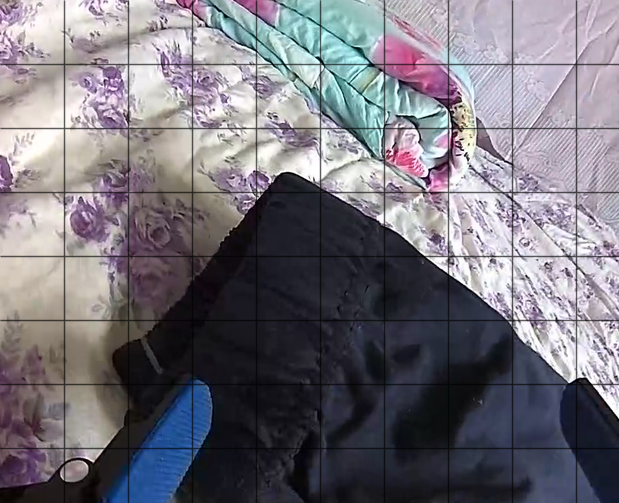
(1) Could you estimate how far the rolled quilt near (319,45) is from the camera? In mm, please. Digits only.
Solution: 398
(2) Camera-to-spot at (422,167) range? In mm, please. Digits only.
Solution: 408
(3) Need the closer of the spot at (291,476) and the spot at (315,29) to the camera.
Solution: spot at (291,476)
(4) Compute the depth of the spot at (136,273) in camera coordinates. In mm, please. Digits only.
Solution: 151
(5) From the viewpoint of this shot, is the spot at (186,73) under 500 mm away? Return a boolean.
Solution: true
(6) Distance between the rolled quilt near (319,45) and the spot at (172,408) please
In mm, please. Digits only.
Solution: 393
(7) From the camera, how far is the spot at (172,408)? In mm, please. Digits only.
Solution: 91
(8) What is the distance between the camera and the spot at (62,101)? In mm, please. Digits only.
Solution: 165
